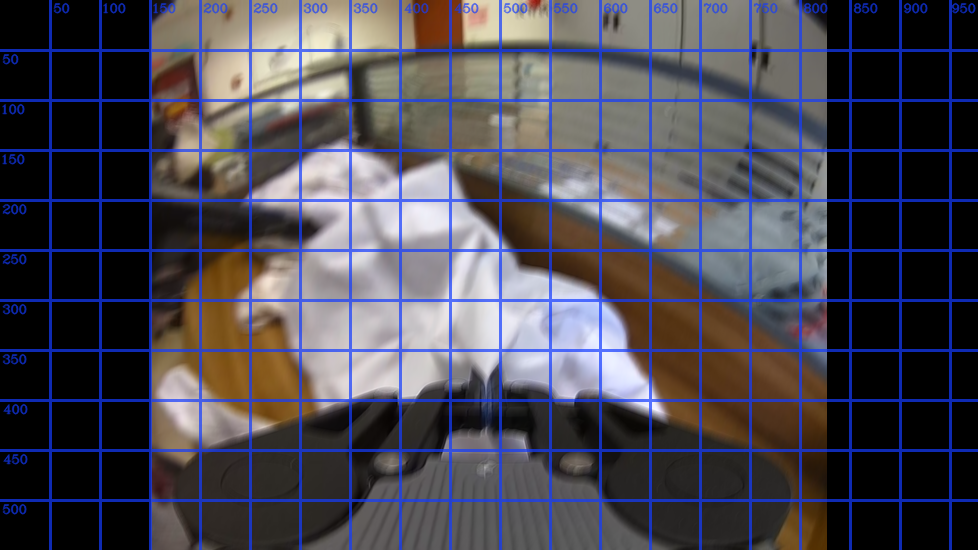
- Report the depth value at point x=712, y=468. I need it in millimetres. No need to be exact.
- 47 mm
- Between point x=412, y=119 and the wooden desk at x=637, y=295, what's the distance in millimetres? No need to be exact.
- 550 mm
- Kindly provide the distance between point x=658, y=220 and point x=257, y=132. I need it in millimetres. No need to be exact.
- 873 mm
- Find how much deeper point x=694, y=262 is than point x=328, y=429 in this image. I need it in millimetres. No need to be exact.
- 236 mm
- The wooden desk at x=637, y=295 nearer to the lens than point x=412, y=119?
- yes
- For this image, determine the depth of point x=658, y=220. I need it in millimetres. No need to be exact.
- 317 mm
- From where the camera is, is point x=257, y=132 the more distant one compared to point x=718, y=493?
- yes
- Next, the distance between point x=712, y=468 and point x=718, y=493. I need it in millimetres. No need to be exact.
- 8 mm
